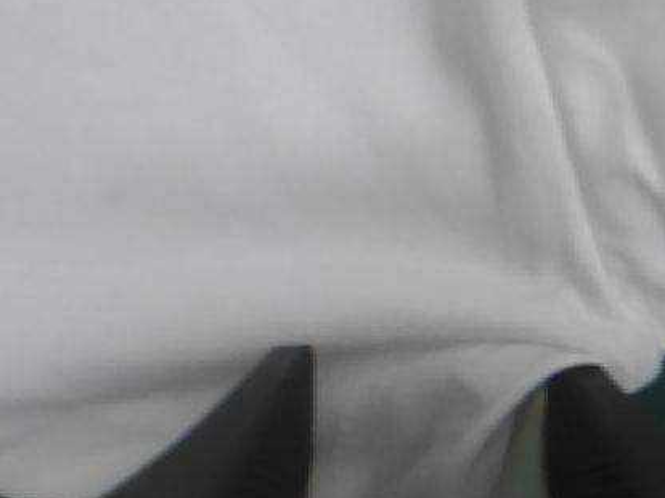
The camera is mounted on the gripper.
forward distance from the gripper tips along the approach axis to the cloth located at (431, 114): 2.8 centimetres
